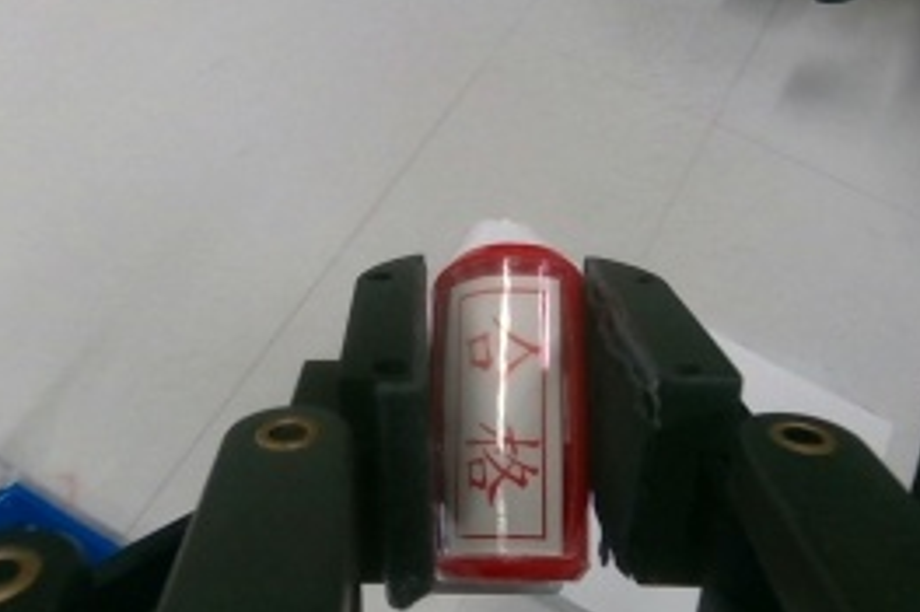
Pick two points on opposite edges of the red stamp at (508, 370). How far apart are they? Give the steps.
Real size ≈ 4.7 cm
Edges: (508, 243), (508, 582)
Apparent size = 582 - 243 = 339 px
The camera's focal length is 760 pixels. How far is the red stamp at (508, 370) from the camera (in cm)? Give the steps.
Distance = focal length × real size / apparent size = 760 × 4.7 / 339 = 10.5 cm
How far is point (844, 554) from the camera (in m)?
0.063
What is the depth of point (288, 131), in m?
0.281
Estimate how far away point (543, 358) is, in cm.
10.5
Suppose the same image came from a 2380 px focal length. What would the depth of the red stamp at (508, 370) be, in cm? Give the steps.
Distance = focal length × real size / apparent size = 2380 × 4.7 / 339 = 33.0 cm
